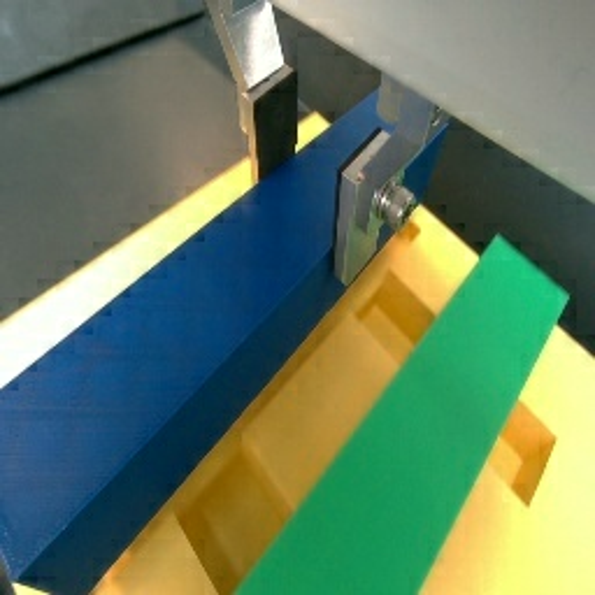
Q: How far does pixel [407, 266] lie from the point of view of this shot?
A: ~19.8 centimeters.
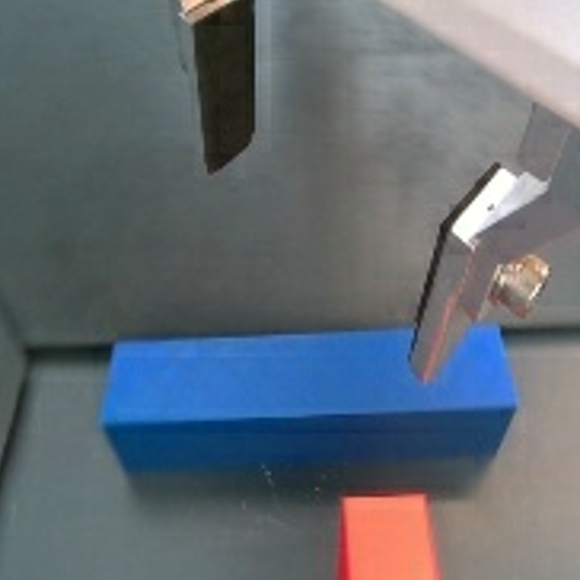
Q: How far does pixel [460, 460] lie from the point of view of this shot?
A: ~25.9 centimeters.
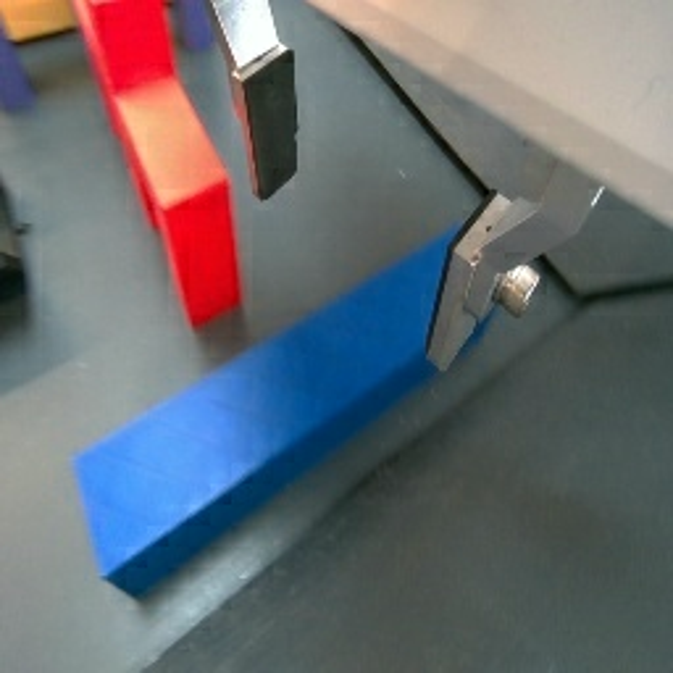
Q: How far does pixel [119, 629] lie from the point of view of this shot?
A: ~16.2 centimeters.
